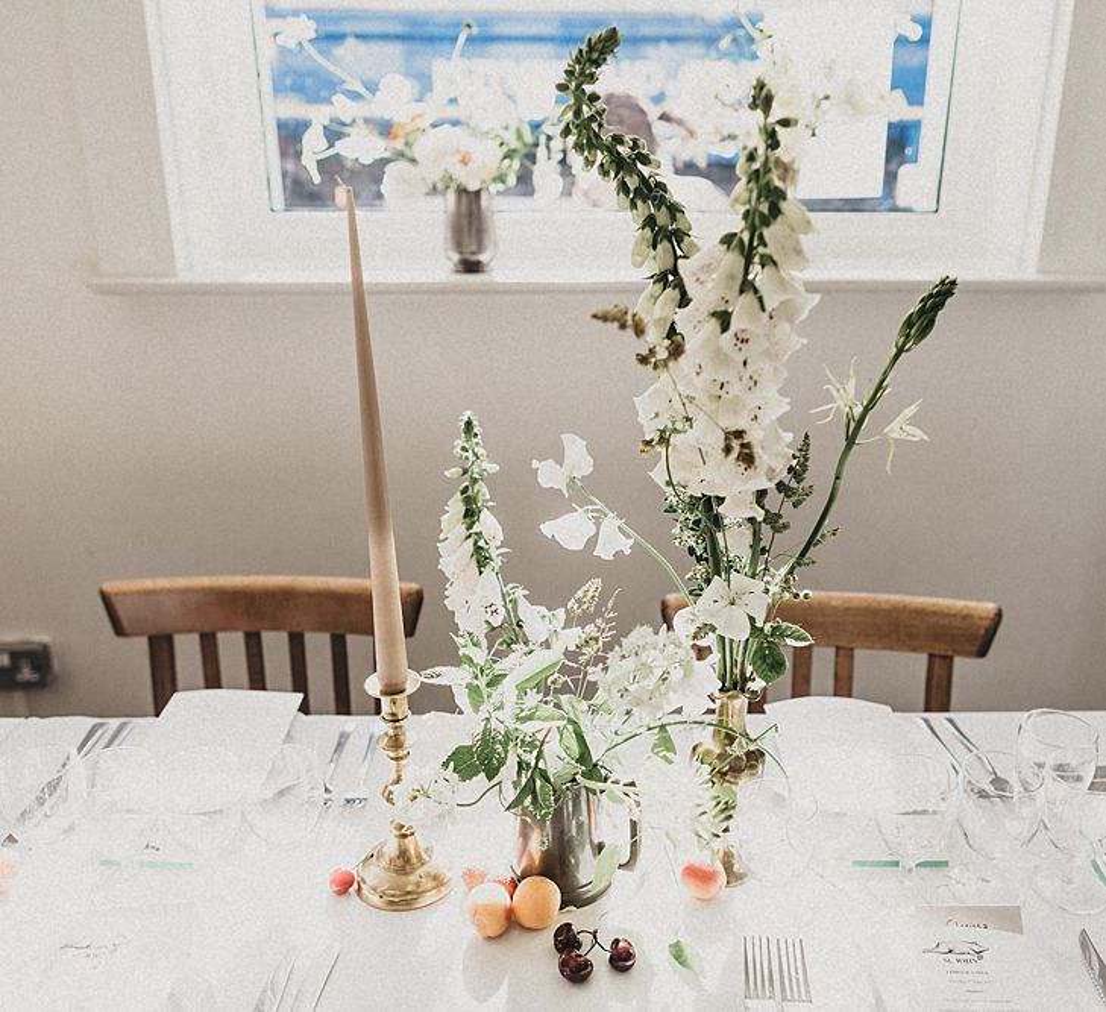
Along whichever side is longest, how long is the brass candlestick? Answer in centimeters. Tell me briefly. It's about 16.4 centimetres long.
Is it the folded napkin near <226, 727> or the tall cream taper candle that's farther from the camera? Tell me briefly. The folded napkin is the farther one.
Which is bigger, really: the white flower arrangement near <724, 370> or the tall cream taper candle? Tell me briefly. The white flower arrangement is the larger one.
